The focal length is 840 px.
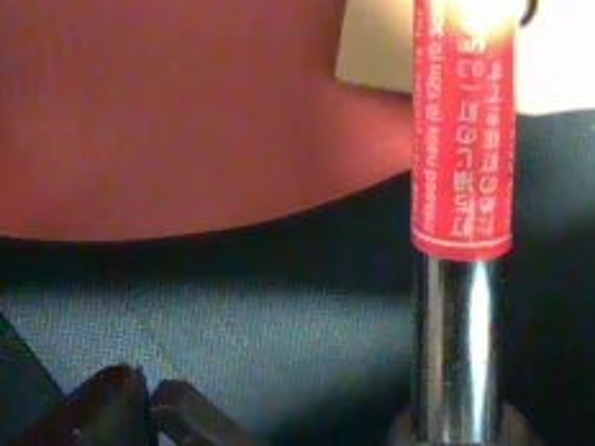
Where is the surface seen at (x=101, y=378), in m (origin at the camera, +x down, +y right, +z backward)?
(0.016, -0.019, -0.093)

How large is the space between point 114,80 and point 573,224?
0.259 ft

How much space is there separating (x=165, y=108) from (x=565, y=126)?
0.216 ft

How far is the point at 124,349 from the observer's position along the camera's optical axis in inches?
5.99

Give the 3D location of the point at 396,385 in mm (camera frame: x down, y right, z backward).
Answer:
(28, 18, -147)

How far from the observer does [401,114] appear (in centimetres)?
13.2

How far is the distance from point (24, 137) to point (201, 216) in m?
0.030

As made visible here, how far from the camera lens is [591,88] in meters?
0.117

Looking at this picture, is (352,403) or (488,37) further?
(352,403)

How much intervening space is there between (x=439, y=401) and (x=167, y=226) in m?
0.066

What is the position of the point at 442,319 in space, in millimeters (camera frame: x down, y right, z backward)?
(10, 15, -85)

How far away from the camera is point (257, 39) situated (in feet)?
0.430

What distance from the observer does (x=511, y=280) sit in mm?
142

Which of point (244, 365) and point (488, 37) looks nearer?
point (488, 37)

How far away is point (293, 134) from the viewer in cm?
13.5

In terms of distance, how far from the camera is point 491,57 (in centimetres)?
7.5

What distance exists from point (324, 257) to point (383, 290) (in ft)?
0.038

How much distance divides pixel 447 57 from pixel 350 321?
77 mm

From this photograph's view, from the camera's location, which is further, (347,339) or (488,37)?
(347,339)

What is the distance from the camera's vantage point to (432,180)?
0.080 meters

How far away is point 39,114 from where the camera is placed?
13.8 cm
